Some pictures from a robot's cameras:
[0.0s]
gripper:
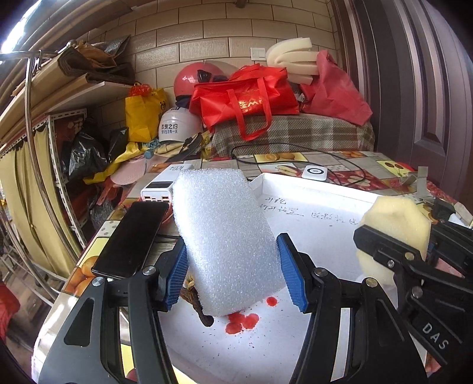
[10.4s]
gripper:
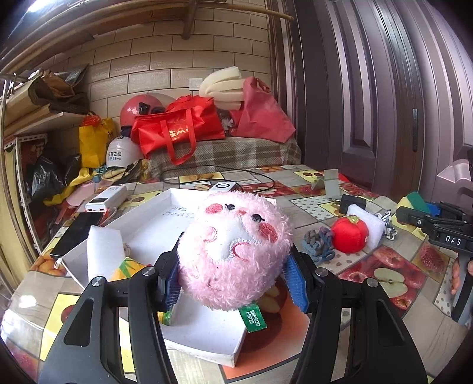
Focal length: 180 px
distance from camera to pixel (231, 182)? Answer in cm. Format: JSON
{"estimate_cm": 54.7}

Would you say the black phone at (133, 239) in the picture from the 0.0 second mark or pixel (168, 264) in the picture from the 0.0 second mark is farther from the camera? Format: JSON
{"estimate": "black phone at (133, 239) in the picture from the 0.0 second mark"}

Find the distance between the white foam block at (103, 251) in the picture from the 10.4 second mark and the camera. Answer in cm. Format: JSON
{"estimate_cm": 17.8}

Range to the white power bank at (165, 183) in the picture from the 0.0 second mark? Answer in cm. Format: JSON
{"estimate_cm": 32.5}

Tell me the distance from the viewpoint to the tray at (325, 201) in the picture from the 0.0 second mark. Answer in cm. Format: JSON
{"estimate_cm": 27.7}

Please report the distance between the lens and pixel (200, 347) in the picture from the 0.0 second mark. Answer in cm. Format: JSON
{"estimate_cm": 10.7}

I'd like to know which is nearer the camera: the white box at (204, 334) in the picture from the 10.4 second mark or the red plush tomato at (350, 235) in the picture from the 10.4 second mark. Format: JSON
{"estimate": "white box"}

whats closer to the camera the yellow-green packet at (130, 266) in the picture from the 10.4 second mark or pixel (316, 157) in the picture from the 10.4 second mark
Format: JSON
{"estimate": "yellow-green packet at (130, 266) in the picture from the 10.4 second mark"}

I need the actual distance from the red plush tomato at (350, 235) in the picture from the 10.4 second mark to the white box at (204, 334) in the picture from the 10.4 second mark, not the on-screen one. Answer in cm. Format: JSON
{"estimate_cm": 23.4}

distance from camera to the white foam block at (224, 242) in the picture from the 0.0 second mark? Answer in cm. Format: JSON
{"estimate_cm": 9.2}

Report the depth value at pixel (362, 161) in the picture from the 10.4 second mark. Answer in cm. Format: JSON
{"estimate_cm": 70.6}

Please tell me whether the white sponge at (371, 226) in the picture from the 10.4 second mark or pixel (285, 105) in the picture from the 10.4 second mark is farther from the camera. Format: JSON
{"estimate": "pixel (285, 105) in the picture from the 10.4 second mark"}

